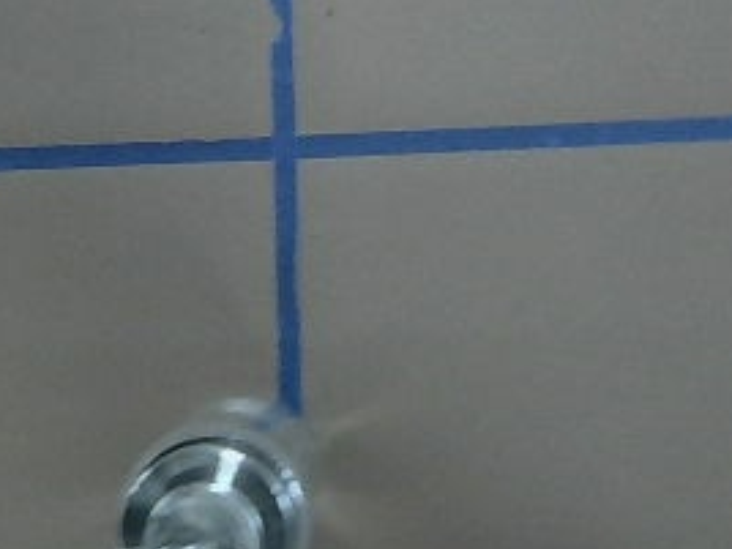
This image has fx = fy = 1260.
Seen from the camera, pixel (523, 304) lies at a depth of 54.1 cm.
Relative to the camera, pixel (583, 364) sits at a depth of 54.2 cm.
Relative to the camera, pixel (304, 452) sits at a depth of 53.5 cm.
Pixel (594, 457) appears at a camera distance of 54.2 cm.
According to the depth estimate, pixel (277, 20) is 53.6 cm from the camera.
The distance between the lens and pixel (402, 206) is 53.8 cm.
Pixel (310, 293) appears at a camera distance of 53.6 cm.
